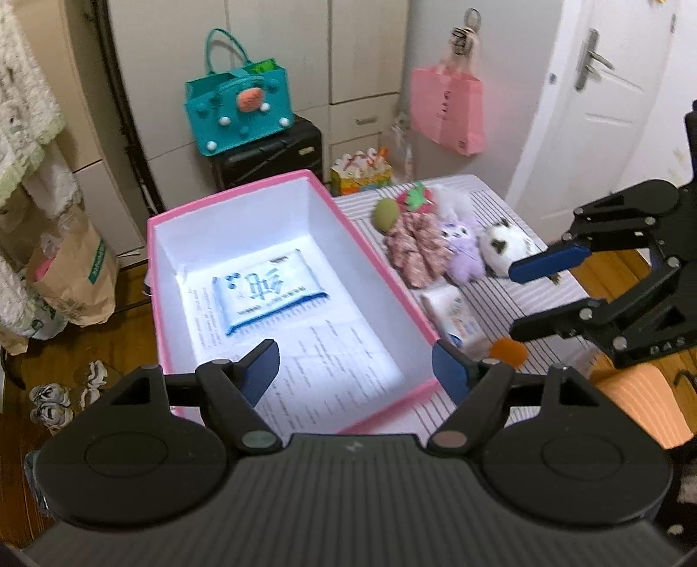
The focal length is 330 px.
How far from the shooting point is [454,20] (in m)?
0.818

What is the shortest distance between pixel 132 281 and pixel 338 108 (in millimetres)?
1083

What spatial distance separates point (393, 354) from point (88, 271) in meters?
0.980

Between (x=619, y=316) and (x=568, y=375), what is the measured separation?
7.3cm

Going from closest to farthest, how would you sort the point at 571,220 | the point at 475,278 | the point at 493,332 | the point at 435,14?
1. the point at 493,332
2. the point at 475,278
3. the point at 435,14
4. the point at 571,220

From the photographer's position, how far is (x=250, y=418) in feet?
0.219

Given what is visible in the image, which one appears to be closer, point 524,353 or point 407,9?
point 524,353

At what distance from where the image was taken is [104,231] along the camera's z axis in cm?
100.2

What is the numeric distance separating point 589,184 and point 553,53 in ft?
2.551

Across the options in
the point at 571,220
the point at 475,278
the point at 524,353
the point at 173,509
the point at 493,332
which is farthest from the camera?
the point at 571,220

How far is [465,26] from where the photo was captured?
79.3cm

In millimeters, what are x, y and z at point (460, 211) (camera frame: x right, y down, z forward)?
(157, -84, 448)

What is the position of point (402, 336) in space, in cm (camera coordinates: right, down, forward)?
(4.5, 6.0, 28.5)

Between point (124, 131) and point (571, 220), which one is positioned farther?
point (571, 220)

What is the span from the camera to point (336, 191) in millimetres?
1359

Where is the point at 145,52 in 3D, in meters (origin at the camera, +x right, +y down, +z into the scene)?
(-0.575, -0.604, 0.615)

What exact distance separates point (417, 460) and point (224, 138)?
0.921 meters

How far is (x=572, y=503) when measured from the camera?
0.033 metres

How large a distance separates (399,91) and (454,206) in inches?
40.12

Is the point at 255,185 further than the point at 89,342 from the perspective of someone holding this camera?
No

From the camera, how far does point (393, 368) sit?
0.324 m

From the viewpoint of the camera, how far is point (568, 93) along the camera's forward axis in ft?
2.298

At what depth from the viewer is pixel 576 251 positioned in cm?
16.4
